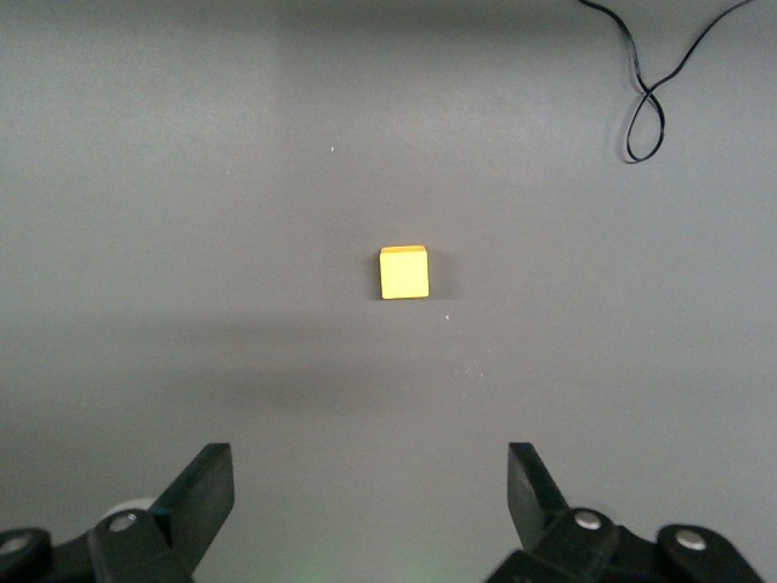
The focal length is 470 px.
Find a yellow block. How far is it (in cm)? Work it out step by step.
Pixel: (403, 264)
Endpoints: (404, 247), (404, 298)
Apparent size = 298 - 247 = 51 px
Physical size: about 5.5 cm
Depth = focal length * physical size / apparent size = 470 * 5.5 / 51 = 50.7 cm
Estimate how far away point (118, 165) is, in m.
0.525
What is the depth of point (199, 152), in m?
0.522
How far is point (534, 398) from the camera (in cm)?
58.7
